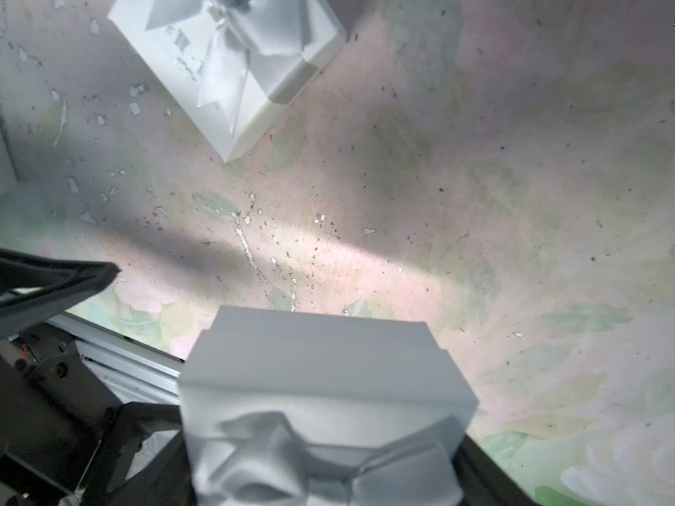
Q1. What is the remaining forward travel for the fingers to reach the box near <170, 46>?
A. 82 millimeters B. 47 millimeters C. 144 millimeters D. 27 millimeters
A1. A. 82 millimeters

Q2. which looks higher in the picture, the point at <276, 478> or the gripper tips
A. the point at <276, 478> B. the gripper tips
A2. B. the gripper tips

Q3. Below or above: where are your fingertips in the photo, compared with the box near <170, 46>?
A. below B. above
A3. A. below

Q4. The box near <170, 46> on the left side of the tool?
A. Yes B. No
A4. A. Yes

